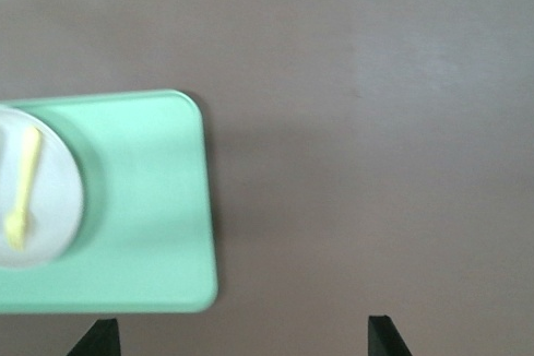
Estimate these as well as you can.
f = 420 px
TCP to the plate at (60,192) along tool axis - 35.2 cm
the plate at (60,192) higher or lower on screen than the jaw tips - higher
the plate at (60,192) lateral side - left
